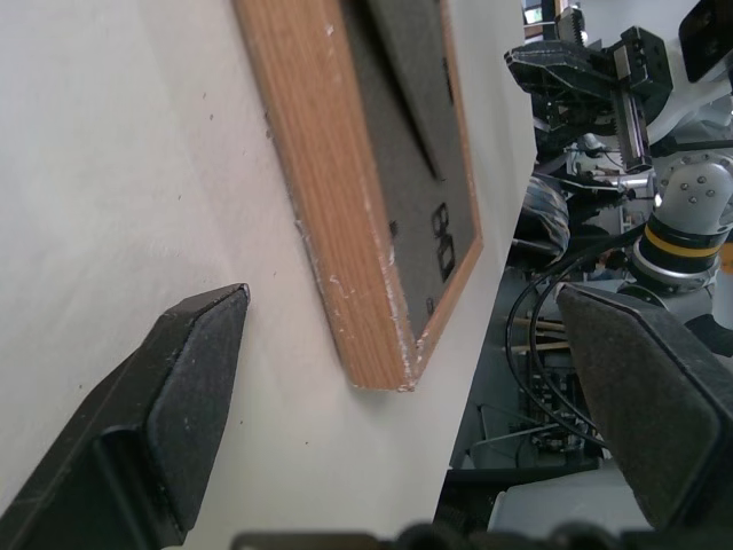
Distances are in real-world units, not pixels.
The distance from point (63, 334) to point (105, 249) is 1.6 centimeters.
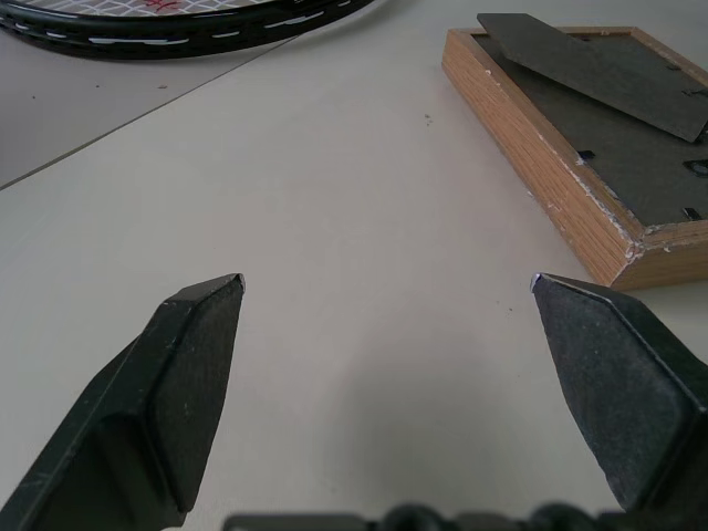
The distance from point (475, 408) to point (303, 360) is 5.1 centimeters.
